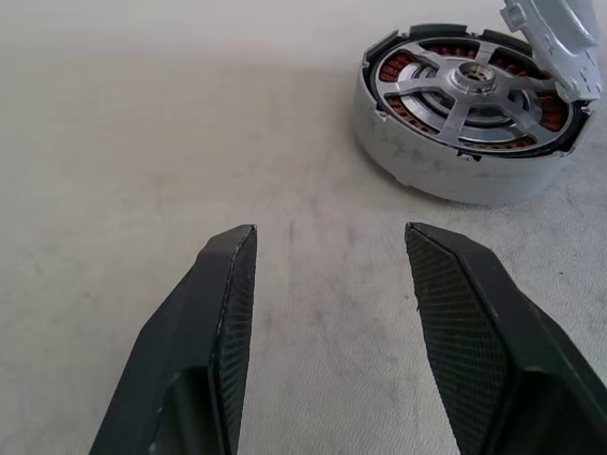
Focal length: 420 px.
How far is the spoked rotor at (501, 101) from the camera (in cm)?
15.9
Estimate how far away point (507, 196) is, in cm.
15.4
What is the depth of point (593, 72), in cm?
14.5
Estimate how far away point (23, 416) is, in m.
0.112
